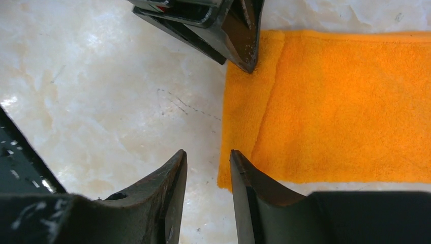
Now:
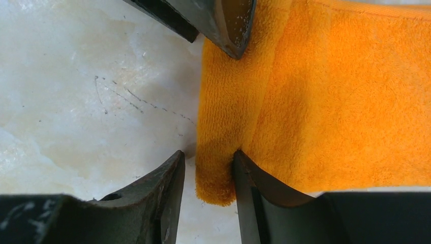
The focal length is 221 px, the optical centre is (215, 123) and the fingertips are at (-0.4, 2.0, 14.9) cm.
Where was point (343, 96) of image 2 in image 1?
[338, 103]
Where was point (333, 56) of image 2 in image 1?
[326, 72]
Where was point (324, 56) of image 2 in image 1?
[318, 73]
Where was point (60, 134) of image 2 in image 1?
[132, 128]
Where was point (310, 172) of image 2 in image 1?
[315, 164]
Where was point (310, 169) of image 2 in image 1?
[315, 161]
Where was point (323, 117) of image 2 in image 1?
[323, 119]
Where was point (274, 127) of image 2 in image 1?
[283, 128]
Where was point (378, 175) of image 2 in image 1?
[379, 170]
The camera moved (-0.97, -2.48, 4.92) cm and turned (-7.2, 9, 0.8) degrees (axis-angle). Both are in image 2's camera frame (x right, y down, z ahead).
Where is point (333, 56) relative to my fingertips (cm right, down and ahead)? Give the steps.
In image 1: (326, 72)
Lens distortion: small
Without the rotation = (326, 72) rotated by (7.2, -9, -0.8) degrees = (288, 45)
Parallax in x = 288 - 333 = -45 px
Pixels from centre = 288 - 215 = 73 px
Depth = (focal length * move right - pixels from centre * move ahead) / parallax = (221 * (-0.97) - 73 * 4.92) / (-45) = (-214.37 - 359.16) / (-45) = -573.53 / (-45) = 12.7 cm
Right of the camera = (x - centre x) * depth / focal length = (333 - 215) * 12.7 / 221 = 6.8 cm
Down from the camera = (y - centre y) * depth / focal length = (56 - 123) * 12.7 / 221 = -3.9 cm
From the fingertips = (right, down, depth) - fingertips = (6.8, -3.9, 12.7) - (-0.4, 2.0, 14.9) = (7.2, -5.9, -2.2) cm
Between the fingers? no
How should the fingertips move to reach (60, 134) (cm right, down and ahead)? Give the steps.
In image 1: (132, 128)
Lens distortion: small
Without the rotation = (132, 128) rotated by (7.2, -9, -0.8) degrees = (89, 101)
Parallax in y = 101 - 134 = -33 px
Pixels from centre = 101 - 123 = -22 px
Depth = (focal length * move down - pixels from centre * move ahead) / parallax = (221 * (-2.48) - (-22) * 4.92) / (-33) = (-548.08 - (-108.24)) / (-33) = -439.84 / (-33) = 13.3 cm
Right of the camera ≈ -9.5 cm
Down from the camera ≈ 0.7 cm
From the fingertips = (right, down, depth) - fingertips = (-9.5, 0.7, 13.3) - (-0.4, 2.0, 14.9) = (-9.1, -1.3, -1.6) cm
Between the fingers? no
